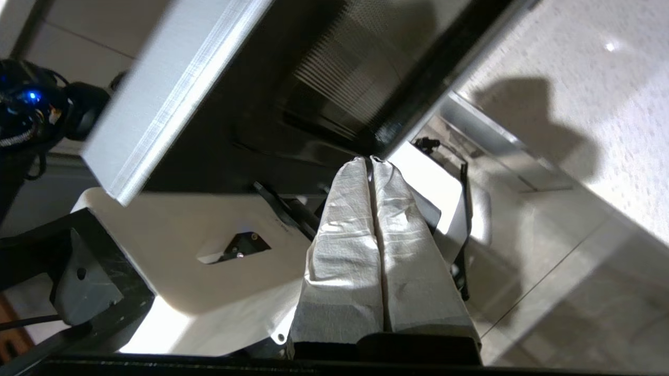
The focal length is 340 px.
Looking at this photo, what's the depth of point (612, 272)?
Answer:
91.5 centimetres
What is the depth value of point (437, 150)?
Answer:
100.5 centimetres
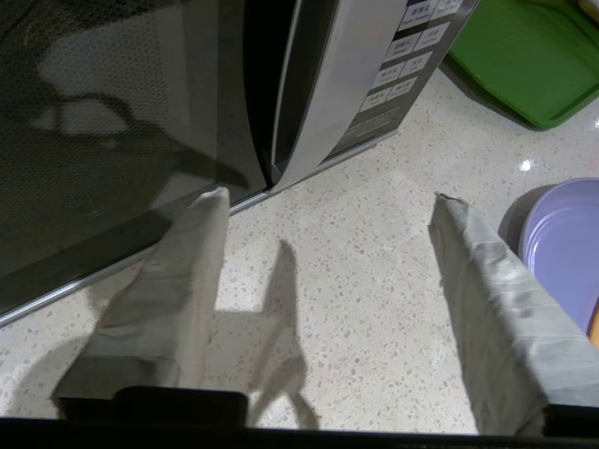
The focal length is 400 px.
Looking at this photo, what's the depth of point (498, 179)?
Answer:
37.3 centimetres
What is the depth value of point (564, 212)?
Answer:
35.5 centimetres
